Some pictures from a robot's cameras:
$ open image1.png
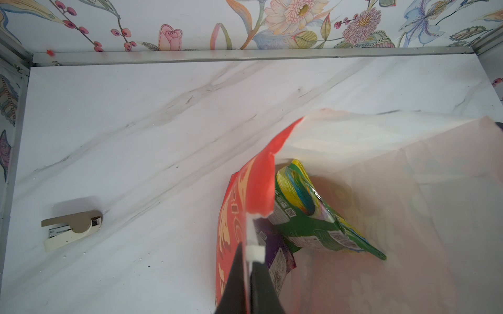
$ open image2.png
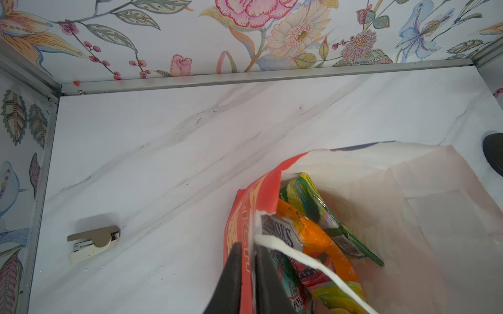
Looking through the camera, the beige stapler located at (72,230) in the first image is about ten inches away.
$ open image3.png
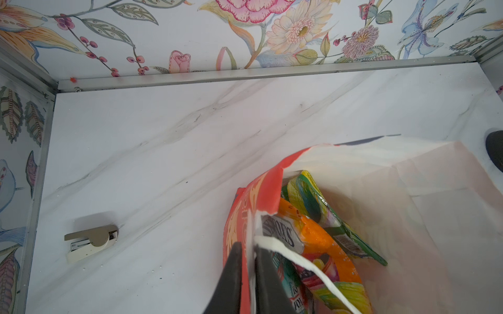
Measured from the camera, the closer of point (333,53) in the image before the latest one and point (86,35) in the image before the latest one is point (86,35) in the image before the latest one.
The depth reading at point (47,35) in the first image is twelve inches.
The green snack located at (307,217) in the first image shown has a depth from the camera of seven inches.
